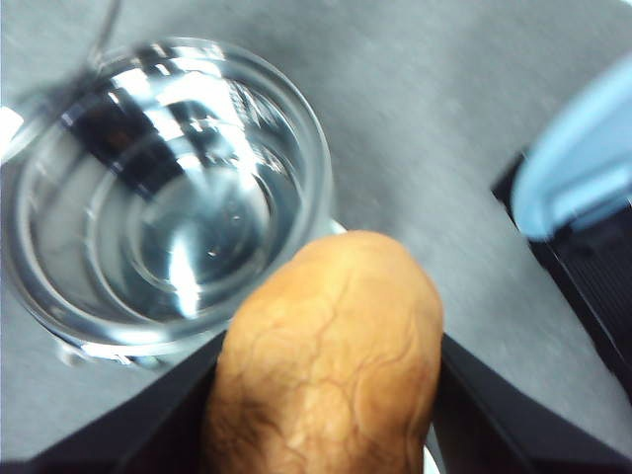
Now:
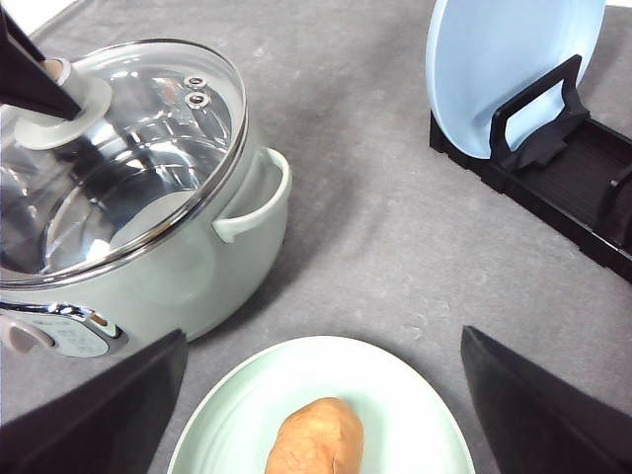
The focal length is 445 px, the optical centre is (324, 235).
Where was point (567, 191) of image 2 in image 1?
[606, 285]
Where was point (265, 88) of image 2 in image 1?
[329, 56]
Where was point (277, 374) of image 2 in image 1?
hidden
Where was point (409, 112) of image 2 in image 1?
[478, 138]
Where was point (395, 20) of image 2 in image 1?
out of view
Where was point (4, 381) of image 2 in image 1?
[43, 344]
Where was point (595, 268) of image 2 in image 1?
[604, 371]
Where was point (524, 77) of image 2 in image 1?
[612, 161]
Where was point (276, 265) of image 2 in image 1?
hidden
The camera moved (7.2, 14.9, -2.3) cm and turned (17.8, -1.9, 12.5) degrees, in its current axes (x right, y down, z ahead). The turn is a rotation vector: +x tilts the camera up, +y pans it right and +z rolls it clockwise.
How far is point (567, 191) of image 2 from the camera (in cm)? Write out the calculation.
In image 1: (606, 285)
Lens distortion: small
With the camera's turn undone = (606, 285) rotated by (-17.8, 1.9, -12.5) degrees = (667, 364)
Disparity in y = 364 - 191 = 173 px
Pixels from centre = 364 - 235 = 129 px
Depth = (focal length * move down - pixels from centre * move ahead) / disparity = (445 * 14.9 - 129 * (-2.3)) / 173 = (6630.5 - (-296.7)) / 173 = 6927.2 / 173 = 40.0 cm
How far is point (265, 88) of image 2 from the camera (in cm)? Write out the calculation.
In image 1: (329, 56)
Lens distortion: small
With the camera's turn undone = (329, 56) rotated by (-17.8, 1.9, -12.5) degrees = (321, 203)
Disparity in y = 203 - 88 = 115 px
Pixels from centre = 203 - 235 = -32 px
Depth = (focal length * move down - pixels from centre * move ahead) / disparity = (445 * 14.9 - (-32) * (-2.3)) / 115 = (6630.5 - 73.6) / 115 = 6556.9 / 115 = 57.0 cm
